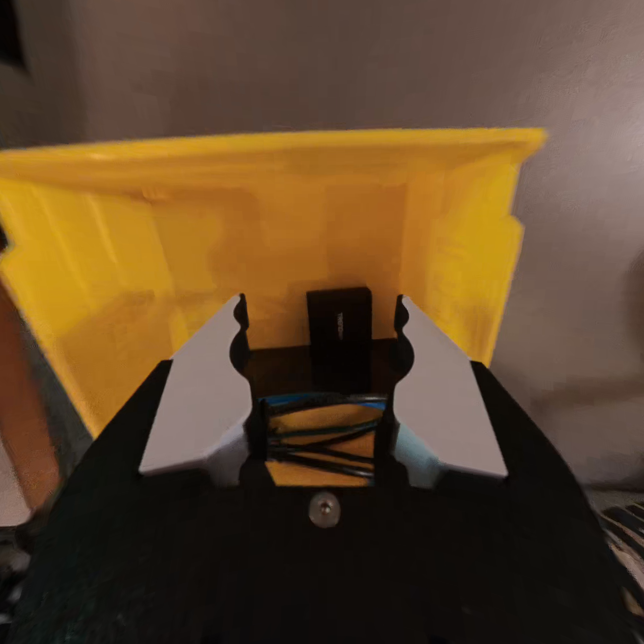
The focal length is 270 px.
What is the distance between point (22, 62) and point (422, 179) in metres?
0.247

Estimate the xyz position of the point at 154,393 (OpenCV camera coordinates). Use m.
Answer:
(-0.047, 0.020, 0.076)

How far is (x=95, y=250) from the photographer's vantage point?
0.144 metres

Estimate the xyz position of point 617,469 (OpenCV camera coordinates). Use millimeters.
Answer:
(408, 204, 373)

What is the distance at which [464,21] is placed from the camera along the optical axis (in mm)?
162

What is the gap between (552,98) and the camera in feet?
0.595

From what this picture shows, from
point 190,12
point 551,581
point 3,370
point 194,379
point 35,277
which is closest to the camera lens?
point 551,581

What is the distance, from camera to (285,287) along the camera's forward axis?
222 mm

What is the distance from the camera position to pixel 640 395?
0.312m

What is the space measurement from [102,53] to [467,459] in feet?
0.871

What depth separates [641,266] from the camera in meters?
0.240

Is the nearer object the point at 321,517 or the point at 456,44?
the point at 321,517

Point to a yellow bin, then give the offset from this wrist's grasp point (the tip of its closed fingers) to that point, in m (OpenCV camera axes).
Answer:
[244, 216], offset (-0.057, -0.060, 0.045)

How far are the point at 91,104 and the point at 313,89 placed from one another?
0.452ft

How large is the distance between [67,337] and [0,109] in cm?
16.1

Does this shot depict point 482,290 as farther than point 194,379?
Yes

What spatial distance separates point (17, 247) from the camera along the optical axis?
10.9cm

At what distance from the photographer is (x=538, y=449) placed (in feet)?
0.207
